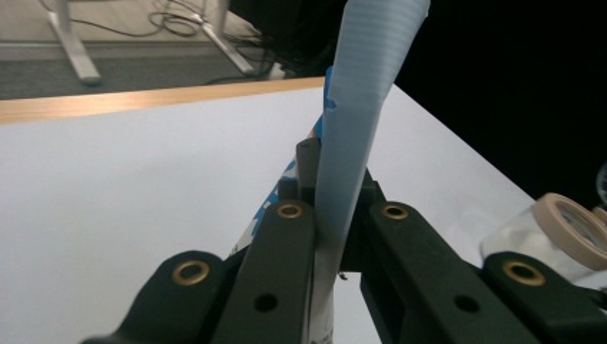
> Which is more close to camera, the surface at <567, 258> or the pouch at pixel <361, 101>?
pouch at pixel <361, 101>
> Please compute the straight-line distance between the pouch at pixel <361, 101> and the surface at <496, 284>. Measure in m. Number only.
0.045
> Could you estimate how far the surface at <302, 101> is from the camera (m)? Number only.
0.449
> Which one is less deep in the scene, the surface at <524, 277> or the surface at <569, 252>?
surface at <524, 277>
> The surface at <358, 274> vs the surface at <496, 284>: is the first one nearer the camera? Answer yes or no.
no
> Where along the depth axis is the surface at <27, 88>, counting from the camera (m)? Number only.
1.092
